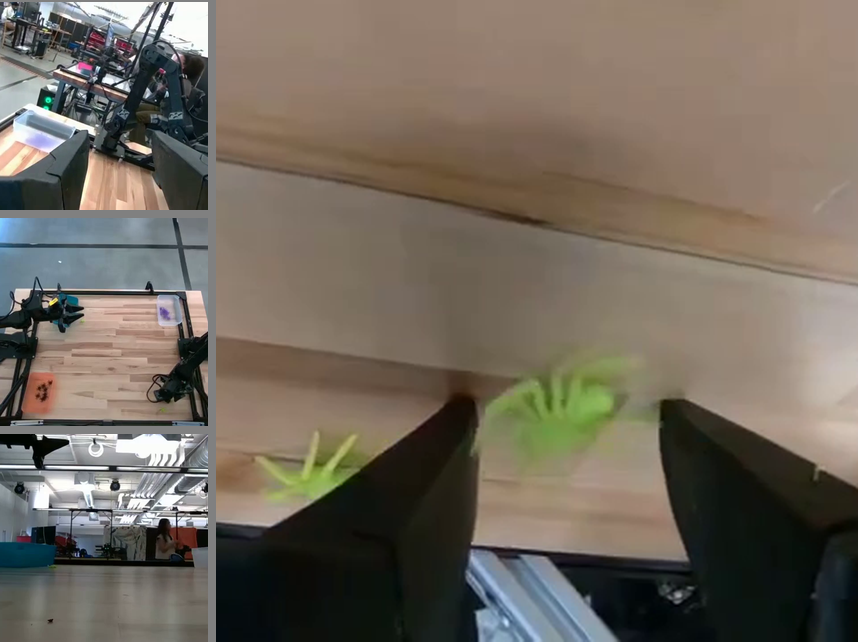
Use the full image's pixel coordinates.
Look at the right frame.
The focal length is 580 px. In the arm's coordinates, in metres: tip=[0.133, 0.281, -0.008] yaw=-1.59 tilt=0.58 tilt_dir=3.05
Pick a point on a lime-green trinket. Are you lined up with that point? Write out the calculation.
Lime-green trinket: pixel (571, 396)
Where the gripper would land: (581, 417)
Offset right in the picture ≈ -0.002 m
Offset up in the picture ≈ 0.008 m
Picture right, in the arm's axes = (cos(yaw), sin(yaw)) = (cos(-1.59), sin(-1.59)) = (-0.019, -1.000)
Picture up, in the arm's axes = (-sin(yaw), cos(yaw)) = (1.000, -0.019)
Move = offset right × picture right + offset up × picture up = -0.002 × (-0.019, -1.000) + 0.008 × (1.000, -0.019) = (0.008, 0.002) m
Goal = tip + move = (0.133, 0.281) + (0.008, 0.002) = (0.141, 0.283) m
Length of the move = √(0.008² + 0.002²) = 0.008 m
Lined up (within 0.02 m)? 0.008 < 0.02, so yes
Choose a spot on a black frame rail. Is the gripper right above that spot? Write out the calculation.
Black frame rail: pixel (628, 585)
Where the gripper would land: (581, 417)
Offset right in the picture ≈ 0.024 m
Offset up in the picture ≈ -0.108 m
Picture right, in the arm's axes = (cos(yaw), sin(yaw)) = (cos(-1.59), sin(-1.59)) = (-0.019, -1.000)
Picture up, in the arm's axes = (-sin(yaw), cos(yaw)) = (1.000, -0.019)
Move = offset right × picture right + offset up × picture up = 0.024 × (-0.019, -1.000) + (-0.108) × (1.000, -0.019) = (-0.108, -0.022) m
Goal = tip + move = (0.133, 0.281) + (-0.108, -0.022) = (0.025, 0.259) m
Length of the move = √((-0.108)² + (-0.022)²) = 0.110 m
Lined up (within 0.02 m)? 0.110 ≥ 0.02, so no
